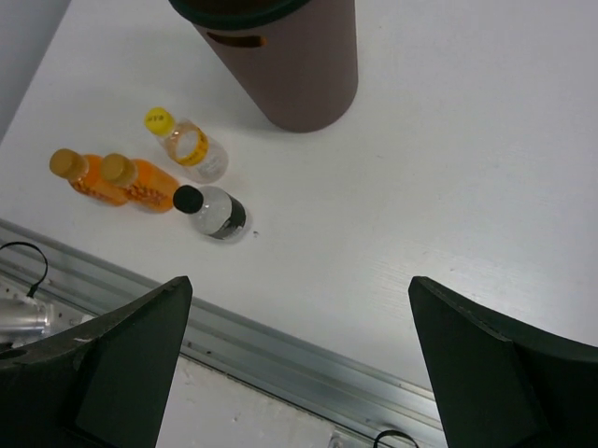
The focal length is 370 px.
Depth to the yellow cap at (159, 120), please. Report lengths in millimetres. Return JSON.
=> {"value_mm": 437}
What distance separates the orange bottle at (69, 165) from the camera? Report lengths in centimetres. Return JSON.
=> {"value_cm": 48.8}
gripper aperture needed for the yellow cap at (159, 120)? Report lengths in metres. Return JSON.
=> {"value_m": 0.035}
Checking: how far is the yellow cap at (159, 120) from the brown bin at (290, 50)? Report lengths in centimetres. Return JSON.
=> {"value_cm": 18.1}
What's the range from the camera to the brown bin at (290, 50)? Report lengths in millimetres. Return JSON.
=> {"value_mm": 364}
